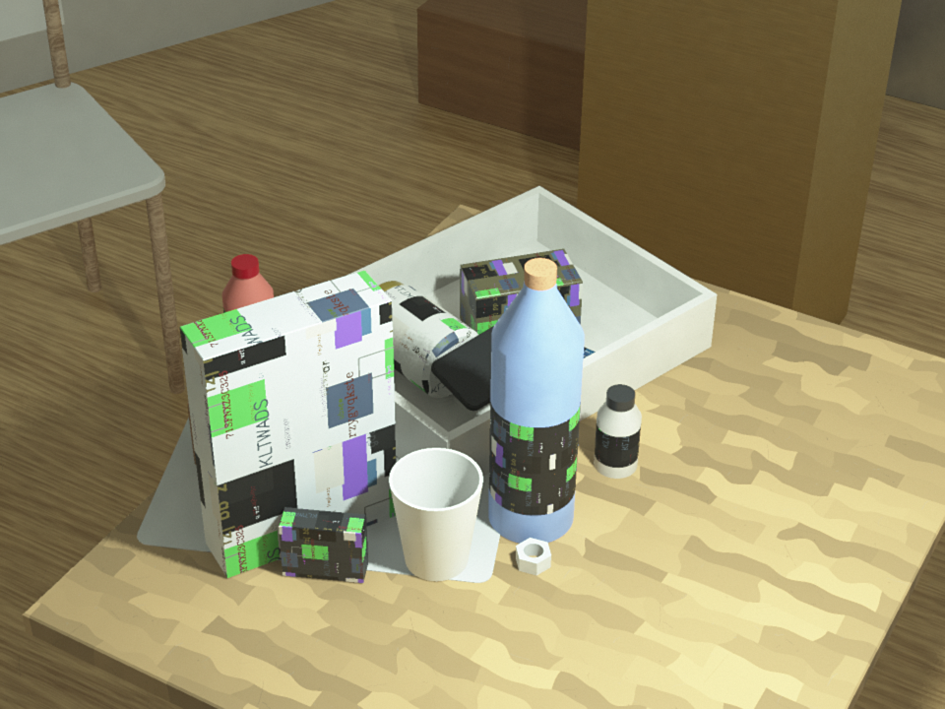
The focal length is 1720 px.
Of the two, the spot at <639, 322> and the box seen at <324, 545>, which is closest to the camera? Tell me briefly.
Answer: The box seen at <324, 545>, it seems.
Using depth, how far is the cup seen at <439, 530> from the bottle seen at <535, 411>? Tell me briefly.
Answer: Around 0.5 feet.
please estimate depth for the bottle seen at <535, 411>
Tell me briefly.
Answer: I'd say 5.4 feet.
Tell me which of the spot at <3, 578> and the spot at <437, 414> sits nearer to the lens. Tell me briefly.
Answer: The spot at <437, 414> is in front.
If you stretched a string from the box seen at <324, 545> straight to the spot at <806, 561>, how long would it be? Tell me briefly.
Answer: Best guess: 1.6 feet.
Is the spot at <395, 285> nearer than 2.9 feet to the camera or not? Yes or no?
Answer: no
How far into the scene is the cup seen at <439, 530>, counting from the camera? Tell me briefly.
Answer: Looks like 5.4 feet.
